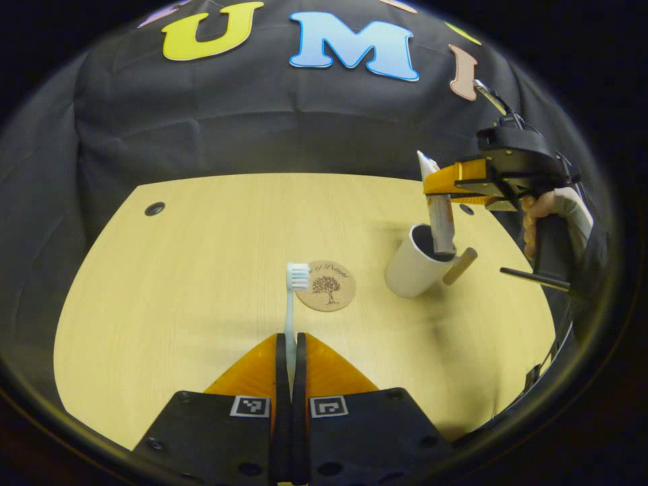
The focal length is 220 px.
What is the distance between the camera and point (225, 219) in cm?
42.0

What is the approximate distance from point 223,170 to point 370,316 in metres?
0.711

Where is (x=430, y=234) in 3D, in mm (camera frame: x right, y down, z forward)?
(177, -17, 324)

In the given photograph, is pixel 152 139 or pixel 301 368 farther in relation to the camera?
pixel 152 139

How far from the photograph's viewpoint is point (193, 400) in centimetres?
4.9

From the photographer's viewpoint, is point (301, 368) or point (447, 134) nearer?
point (301, 368)

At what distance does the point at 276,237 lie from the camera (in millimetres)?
401

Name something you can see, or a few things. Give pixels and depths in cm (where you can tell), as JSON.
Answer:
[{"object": "white toothbrush", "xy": [288, 320]}, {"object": "light wooden table", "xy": [197, 270], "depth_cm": 31.7}, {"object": "toothpaste tube", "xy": [439, 219], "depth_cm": 26.7}, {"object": "round cork coaster", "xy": [326, 285], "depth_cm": 33.5}, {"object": "white cup", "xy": [416, 266], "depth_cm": 28.6}]

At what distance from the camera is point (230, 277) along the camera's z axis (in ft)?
1.048

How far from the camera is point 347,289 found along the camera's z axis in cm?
33.4

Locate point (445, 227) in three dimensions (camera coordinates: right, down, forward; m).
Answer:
(0.169, -0.026, 0.265)

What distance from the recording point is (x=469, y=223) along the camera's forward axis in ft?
1.945

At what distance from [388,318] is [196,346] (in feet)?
0.939

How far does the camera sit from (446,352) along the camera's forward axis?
26.8 cm

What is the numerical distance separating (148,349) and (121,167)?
0.855 metres

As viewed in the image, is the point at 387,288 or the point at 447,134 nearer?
the point at 387,288

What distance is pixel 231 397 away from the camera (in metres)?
0.059

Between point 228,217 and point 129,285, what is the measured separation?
0.265 metres
